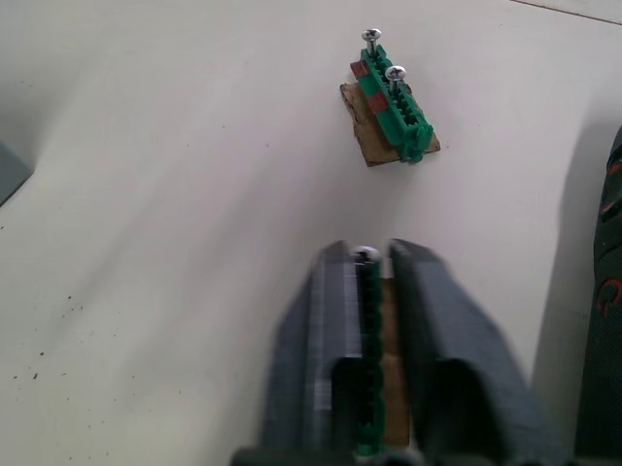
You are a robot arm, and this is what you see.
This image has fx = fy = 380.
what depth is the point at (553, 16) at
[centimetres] 15.9 cm from the camera.
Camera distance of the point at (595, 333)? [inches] I'd estimate 3.8 in.
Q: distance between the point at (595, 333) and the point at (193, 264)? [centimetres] About 11.1 cm, straight-line.
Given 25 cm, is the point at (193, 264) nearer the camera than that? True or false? True.
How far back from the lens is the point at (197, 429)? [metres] The point at (197, 429) sits about 0.093 m away.
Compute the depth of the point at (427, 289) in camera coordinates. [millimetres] The point at (427, 289) sits about 72 mm away.
